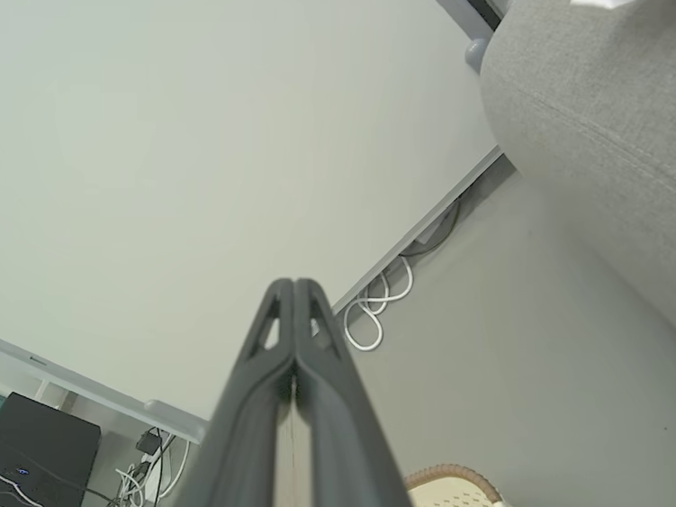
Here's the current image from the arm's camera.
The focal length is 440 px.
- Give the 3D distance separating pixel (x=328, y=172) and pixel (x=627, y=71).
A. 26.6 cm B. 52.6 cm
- B
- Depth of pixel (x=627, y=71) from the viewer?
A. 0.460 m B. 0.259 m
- B
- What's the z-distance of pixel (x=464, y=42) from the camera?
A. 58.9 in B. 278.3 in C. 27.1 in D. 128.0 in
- C
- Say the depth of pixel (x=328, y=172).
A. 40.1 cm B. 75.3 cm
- B
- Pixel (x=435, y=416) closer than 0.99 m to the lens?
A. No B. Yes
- B
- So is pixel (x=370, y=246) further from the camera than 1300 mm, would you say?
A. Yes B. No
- B
